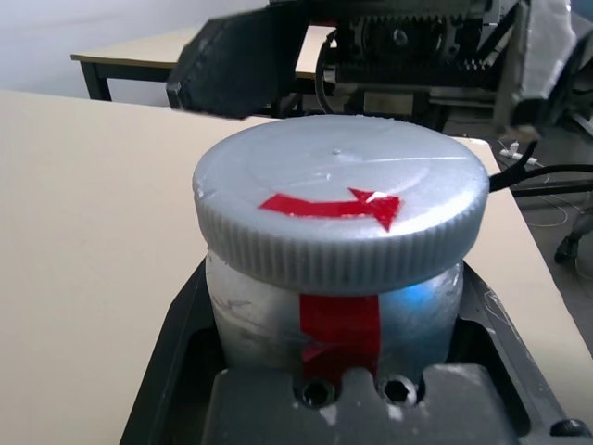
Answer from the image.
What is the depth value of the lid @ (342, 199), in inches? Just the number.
2.7

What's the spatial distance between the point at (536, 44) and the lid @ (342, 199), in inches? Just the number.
3.2

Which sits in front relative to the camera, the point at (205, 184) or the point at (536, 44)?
point at (205, 184)

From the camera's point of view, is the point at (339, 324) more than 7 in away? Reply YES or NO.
NO

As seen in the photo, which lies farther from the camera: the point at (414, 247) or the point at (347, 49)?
point at (347, 49)

